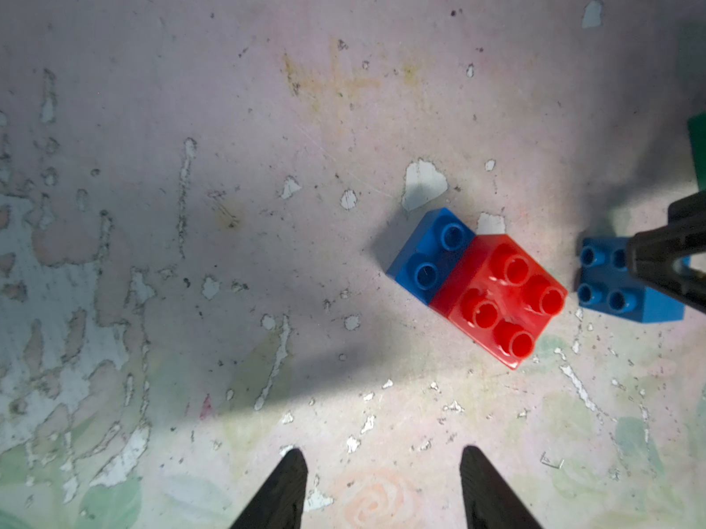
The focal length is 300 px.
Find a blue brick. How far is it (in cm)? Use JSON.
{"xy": [428, 257], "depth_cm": 10.7}
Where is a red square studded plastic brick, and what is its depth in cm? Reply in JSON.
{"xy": [499, 295], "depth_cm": 9.5}
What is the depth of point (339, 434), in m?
0.132
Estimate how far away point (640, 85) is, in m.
0.131
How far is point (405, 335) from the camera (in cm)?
13.1
